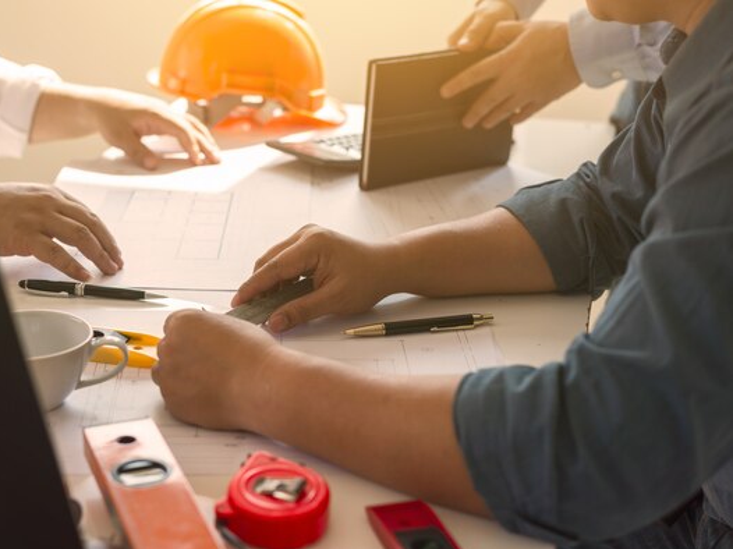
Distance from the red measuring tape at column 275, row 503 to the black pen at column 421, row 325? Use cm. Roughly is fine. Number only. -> 32
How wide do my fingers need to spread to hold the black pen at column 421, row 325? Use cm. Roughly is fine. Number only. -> 1
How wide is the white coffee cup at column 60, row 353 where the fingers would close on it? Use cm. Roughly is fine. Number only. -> 9
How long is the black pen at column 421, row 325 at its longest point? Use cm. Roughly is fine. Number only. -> 13
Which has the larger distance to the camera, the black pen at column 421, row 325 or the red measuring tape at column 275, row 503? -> black pen
